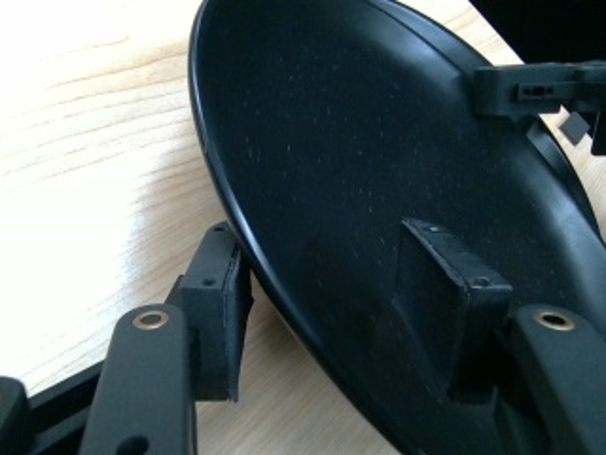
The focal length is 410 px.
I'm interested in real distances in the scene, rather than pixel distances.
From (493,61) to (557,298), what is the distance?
0.248m

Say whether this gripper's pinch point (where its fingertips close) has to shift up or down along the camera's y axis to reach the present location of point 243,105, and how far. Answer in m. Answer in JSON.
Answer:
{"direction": "up", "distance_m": 0.051}

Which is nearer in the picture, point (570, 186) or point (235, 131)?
point (235, 131)

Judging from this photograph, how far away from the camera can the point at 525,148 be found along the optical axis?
0.756 ft

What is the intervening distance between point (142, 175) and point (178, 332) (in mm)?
111

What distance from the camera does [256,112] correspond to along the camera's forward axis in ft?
0.498

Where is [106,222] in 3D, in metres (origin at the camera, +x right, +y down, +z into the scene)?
(-0.071, -0.002, 0.147)

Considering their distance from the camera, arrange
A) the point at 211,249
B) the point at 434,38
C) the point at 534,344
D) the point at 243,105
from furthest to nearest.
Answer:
the point at 434,38, the point at 243,105, the point at 211,249, the point at 534,344

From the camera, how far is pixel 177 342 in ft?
0.212

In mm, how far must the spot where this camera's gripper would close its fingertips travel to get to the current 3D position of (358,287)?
28

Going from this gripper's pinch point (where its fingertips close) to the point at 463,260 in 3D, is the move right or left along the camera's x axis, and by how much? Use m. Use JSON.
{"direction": "right", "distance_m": 0.026}

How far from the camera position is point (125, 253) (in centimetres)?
14.6

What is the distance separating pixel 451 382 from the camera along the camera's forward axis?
79mm

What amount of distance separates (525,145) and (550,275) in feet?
0.249

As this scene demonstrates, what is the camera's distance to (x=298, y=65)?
0.181 metres

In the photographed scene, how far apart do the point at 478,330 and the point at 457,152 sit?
6.13 inches

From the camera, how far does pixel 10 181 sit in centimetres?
13.8

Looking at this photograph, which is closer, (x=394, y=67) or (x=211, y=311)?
(x=211, y=311)

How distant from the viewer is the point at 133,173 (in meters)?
0.160

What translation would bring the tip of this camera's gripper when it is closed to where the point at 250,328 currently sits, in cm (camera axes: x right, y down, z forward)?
(-2.6, 3.1, 4.1)

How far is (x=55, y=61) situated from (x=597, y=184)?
390mm

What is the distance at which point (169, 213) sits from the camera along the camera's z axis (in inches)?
6.31

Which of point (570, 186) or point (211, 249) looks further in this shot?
point (570, 186)

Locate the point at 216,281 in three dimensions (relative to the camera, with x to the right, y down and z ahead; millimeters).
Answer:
(-16, 10, 76)

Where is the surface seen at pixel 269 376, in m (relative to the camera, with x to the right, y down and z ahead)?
(-0.012, 0.055, 0.150)

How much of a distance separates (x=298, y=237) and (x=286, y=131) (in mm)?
51

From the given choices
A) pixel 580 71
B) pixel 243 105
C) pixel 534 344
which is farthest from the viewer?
pixel 580 71
